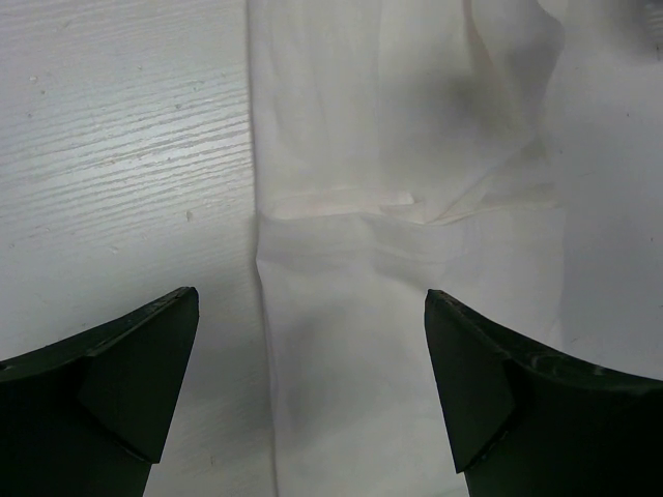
1. Camera distance of pixel 567,361?
Around 8.1 centimetres
2. Tell me how far it is between pixel 263,325 and pixel 91,358.
Around 17.3 centimetres
3. Camera-to-pixel 420,134 range?
Around 28.0 centimetres
4. What's the distance from my viewpoint to pixel 17,316?
Around 21.2 centimetres
5. What's the range from the camera to pixel 263,325?
Around 25.5 centimetres
6. Which is farther away in this picture, pixel 315,156 or pixel 91,358?
Pixel 315,156
